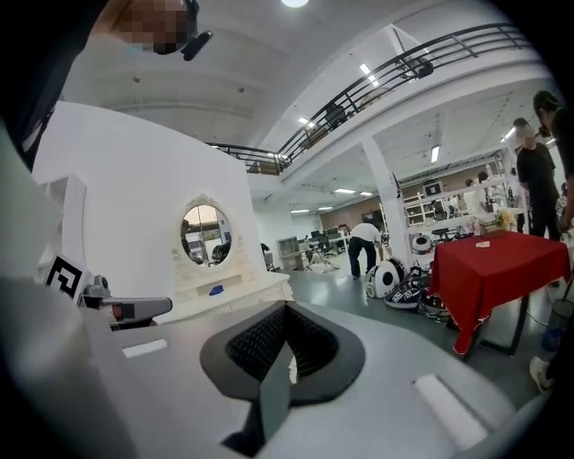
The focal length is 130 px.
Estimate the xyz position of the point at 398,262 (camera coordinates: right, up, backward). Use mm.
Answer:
(1621, -458, -1622)

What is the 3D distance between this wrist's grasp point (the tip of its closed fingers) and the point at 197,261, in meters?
1.204

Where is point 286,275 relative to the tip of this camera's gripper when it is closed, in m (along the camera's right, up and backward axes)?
(0.001, -0.311, -0.958)

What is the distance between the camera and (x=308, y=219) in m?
5.537

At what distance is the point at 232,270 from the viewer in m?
1.135

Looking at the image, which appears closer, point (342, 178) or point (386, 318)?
point (386, 318)

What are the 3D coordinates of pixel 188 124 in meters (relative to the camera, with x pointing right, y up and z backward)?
(-3.345, 3.629, -3.272)

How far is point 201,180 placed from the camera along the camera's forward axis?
109.4 cm

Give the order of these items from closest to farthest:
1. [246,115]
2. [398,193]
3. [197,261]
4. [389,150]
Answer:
[197,261]
[398,193]
[389,150]
[246,115]

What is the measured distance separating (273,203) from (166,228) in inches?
161.83

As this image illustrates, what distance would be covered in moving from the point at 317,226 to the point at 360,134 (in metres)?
4.052

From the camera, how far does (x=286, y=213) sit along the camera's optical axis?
5.064 m

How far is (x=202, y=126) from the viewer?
360.7 centimetres

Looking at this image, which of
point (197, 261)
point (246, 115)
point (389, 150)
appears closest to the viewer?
point (197, 261)

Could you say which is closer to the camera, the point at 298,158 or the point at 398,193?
the point at 398,193

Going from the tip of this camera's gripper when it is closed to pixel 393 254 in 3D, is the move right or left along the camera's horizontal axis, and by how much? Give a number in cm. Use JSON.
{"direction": "right", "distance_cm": 169.5}

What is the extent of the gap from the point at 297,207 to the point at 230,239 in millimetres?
4326

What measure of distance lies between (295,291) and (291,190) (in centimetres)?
274.1

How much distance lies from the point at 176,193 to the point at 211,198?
1.020 feet

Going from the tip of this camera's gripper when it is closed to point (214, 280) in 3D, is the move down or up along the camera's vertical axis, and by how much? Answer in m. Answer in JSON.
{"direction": "down", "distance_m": 0.358}

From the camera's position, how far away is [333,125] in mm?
2391

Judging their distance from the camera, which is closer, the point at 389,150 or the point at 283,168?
the point at 389,150

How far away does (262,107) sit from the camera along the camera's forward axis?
10.836ft

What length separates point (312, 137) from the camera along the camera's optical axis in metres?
2.874

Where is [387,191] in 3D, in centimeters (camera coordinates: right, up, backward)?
(153.1, 60.7, -176.5)

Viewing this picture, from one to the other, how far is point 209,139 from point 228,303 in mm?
5996

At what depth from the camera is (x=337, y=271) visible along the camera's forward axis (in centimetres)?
322.7
